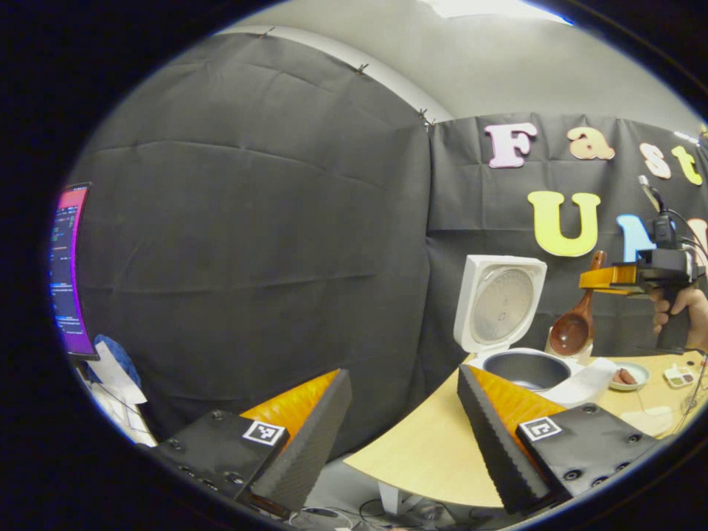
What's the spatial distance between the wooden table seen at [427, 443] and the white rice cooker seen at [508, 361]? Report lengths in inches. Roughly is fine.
approximately 13 inches
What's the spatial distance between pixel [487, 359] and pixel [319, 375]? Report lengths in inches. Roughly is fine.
approximately 23 inches
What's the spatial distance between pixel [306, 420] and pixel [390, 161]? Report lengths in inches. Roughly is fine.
approximately 44 inches
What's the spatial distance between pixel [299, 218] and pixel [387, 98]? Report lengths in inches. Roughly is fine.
approximately 37 inches
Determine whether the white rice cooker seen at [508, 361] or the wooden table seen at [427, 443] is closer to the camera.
the wooden table
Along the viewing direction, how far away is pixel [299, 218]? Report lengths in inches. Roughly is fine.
approximately 28 inches
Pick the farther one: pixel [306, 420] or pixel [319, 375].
pixel [319, 375]
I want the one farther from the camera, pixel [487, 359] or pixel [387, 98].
pixel [387, 98]
